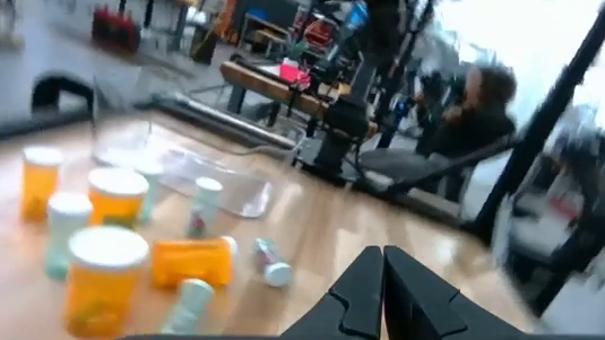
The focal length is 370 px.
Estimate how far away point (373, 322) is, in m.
0.06
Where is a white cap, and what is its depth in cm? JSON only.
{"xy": [109, 249], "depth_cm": 24.2}
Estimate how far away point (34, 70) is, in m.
2.91
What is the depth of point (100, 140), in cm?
45.6
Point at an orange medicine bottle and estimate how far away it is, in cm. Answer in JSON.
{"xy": [184, 259], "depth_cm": 32.6}
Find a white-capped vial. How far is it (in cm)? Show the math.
Position in the image: (69, 205)
Opposite edges: (67, 273), (70, 194)
Apparent size = √((70 - 67)² + (273 - 194)²) = 79 px
Actual size ≈ 6.3 cm
Distance from the camera = focal length · actual size / apparent size = 370 · 6.3 / 79 = 29.5 cm
